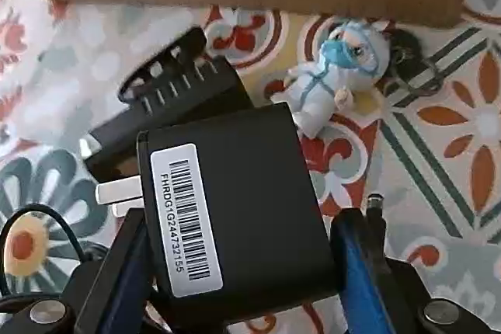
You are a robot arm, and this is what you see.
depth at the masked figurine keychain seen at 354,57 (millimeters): 177
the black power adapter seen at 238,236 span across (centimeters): 3.7
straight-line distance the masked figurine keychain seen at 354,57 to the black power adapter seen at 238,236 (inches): 3.9
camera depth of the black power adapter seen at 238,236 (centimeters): 9.9
